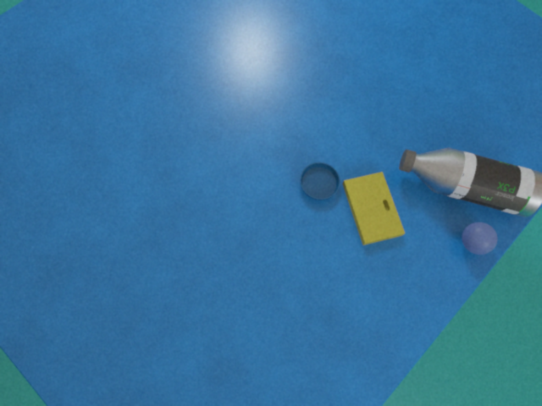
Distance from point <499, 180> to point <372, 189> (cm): 16 cm
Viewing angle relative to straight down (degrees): 20°
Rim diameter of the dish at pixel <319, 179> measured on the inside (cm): 5 cm
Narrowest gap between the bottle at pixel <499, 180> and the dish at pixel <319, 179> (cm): 8 cm
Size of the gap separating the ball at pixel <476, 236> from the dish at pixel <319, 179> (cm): 17 cm
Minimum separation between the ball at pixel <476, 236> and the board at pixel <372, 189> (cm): 8 cm
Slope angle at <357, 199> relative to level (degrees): 0°
